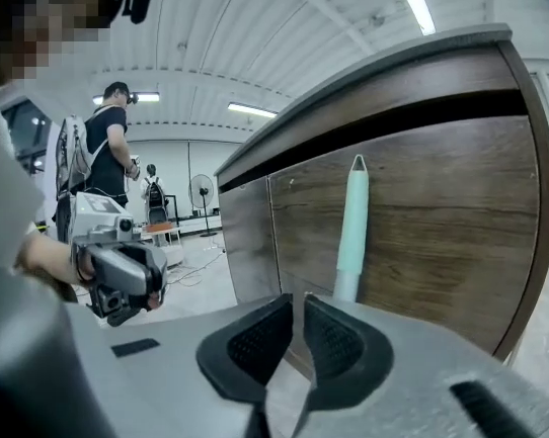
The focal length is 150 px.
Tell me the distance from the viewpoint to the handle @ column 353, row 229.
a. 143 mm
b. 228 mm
a.
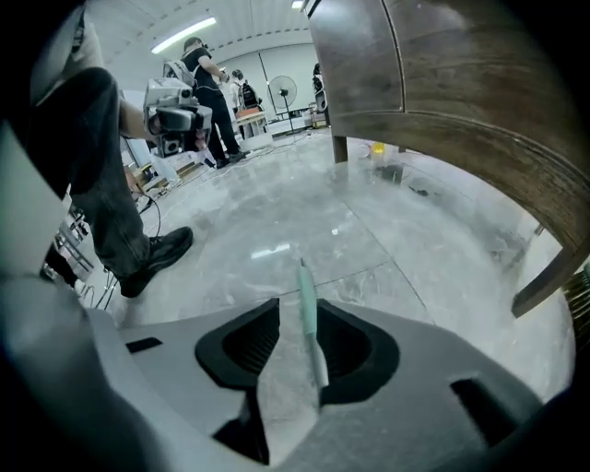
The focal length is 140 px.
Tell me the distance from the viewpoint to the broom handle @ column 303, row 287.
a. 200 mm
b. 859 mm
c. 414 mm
a.
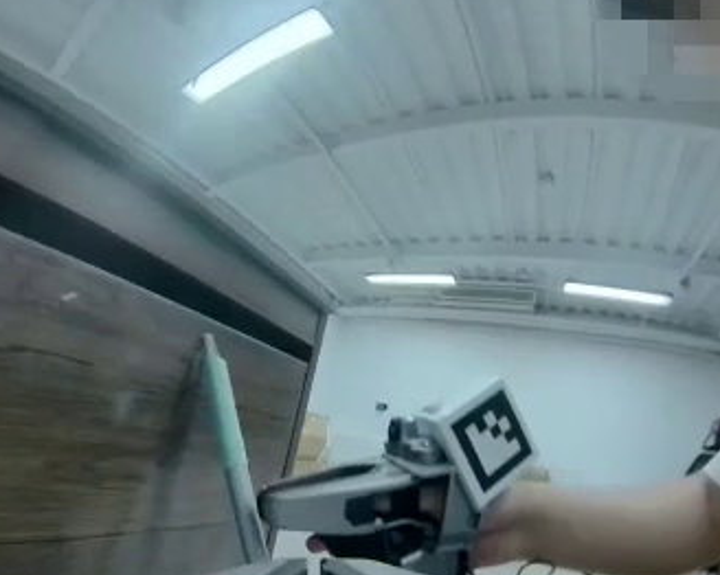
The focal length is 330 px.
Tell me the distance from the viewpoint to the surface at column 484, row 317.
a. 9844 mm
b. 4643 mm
b.
